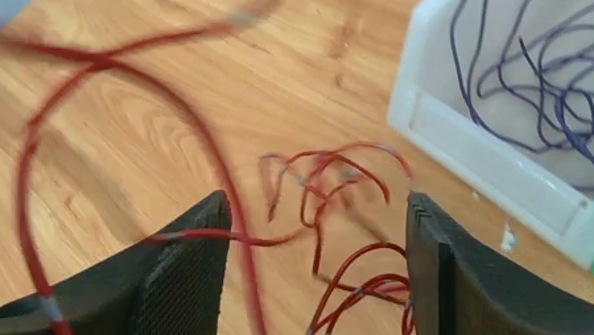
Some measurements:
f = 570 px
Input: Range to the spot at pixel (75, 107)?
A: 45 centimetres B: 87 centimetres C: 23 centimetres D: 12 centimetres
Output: A
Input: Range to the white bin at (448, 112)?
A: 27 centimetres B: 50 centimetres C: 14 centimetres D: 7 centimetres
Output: A
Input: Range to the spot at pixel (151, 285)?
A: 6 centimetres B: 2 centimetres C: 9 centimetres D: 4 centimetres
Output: C
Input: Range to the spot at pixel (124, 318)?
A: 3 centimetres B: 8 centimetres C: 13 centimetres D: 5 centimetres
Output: B
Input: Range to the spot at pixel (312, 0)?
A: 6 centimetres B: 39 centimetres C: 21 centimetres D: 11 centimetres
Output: B
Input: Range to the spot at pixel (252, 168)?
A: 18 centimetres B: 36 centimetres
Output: B
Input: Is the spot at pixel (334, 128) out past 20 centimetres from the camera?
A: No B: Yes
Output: B
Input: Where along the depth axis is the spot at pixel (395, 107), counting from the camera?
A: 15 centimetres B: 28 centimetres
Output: B
